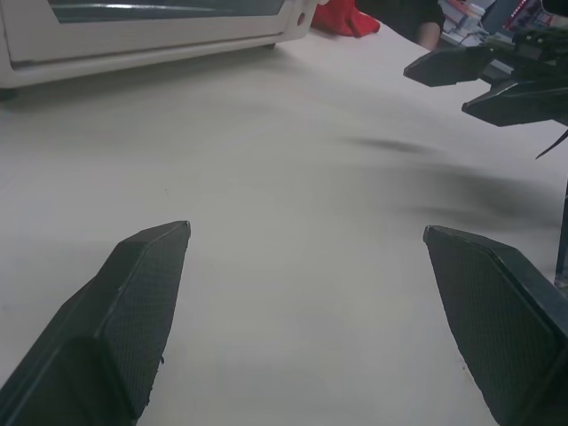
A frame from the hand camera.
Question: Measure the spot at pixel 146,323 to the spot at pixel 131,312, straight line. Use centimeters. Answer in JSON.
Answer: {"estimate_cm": 0.7}

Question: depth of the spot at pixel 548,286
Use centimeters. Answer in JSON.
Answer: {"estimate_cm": 6.5}

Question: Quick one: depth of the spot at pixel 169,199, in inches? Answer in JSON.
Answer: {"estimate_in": 6.4}

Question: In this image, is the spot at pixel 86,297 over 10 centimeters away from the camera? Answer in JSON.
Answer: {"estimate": false}

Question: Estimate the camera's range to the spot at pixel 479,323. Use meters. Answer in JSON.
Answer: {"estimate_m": 0.074}

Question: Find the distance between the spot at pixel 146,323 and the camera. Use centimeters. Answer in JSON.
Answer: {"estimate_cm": 7.2}

